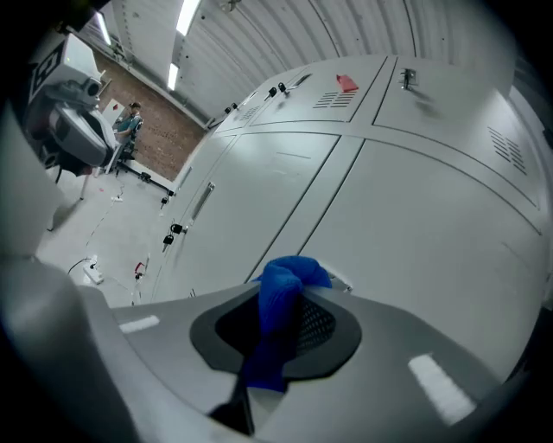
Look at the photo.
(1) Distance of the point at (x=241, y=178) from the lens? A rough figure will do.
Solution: 20 centimetres.
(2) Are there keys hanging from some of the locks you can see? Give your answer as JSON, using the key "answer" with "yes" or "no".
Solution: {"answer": "yes"}
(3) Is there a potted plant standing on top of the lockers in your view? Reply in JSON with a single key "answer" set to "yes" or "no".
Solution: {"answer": "no"}
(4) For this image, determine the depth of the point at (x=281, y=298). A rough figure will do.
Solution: 8 centimetres.
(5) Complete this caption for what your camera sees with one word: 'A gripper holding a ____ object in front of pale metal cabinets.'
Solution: blue
